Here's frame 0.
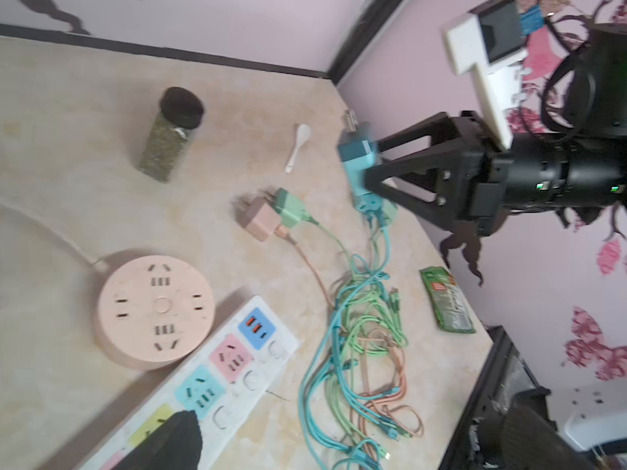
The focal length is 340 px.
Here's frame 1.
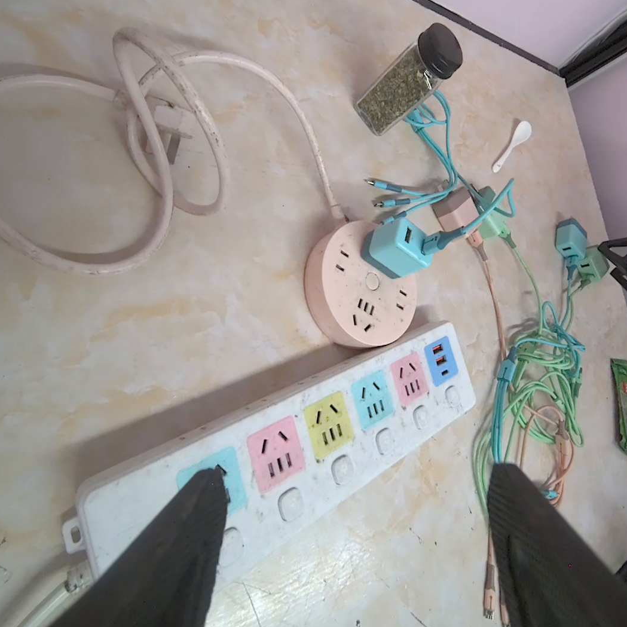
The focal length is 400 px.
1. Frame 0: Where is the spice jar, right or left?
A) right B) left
B) left
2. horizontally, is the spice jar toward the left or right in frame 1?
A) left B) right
B) right
